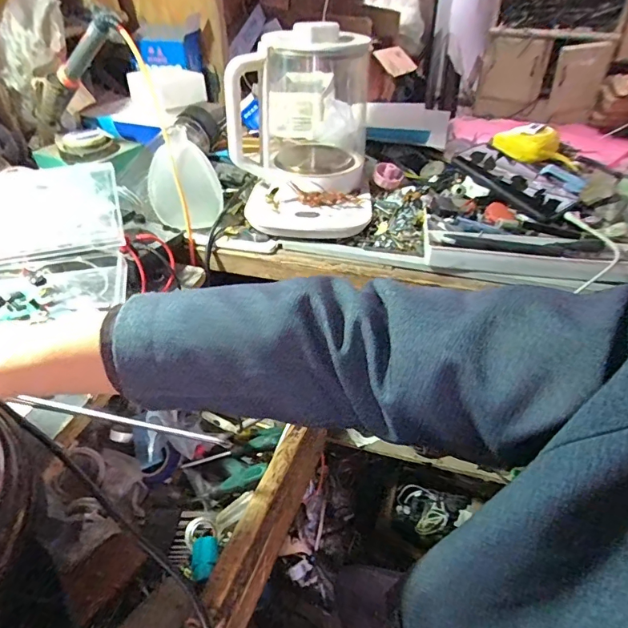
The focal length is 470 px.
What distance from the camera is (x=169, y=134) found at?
1.934 ft

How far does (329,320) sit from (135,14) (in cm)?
103.7

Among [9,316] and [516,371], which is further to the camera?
[9,316]

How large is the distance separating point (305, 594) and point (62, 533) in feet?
2.416

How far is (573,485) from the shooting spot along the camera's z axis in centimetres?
22.8

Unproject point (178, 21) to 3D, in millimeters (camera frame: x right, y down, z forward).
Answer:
(-289, -622, 993)

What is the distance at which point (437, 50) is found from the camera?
2.176 meters

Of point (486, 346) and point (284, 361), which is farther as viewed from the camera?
point (284, 361)

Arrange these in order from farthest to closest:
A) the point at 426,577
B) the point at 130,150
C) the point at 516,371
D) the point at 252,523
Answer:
the point at 130,150
the point at 252,523
the point at 426,577
the point at 516,371

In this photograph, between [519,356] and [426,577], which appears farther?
[426,577]

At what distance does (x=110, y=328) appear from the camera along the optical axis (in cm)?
29.7

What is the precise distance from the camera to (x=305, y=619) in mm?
1024

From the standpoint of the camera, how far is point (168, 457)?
56.8cm

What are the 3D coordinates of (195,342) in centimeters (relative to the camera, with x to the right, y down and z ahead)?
(-7.6, 1.8, 29.9)

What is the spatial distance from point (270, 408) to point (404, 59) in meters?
1.928

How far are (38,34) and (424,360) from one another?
2.494 ft

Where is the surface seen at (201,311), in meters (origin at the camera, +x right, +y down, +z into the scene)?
(-0.073, -0.001, 0.303)

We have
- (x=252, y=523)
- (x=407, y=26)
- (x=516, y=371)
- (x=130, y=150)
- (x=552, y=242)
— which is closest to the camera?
(x=516, y=371)

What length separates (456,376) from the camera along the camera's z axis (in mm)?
270

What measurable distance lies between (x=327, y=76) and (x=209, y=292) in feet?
2.158

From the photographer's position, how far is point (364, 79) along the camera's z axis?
5.973 feet

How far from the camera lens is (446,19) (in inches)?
82.26

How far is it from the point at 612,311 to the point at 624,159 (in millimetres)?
2452
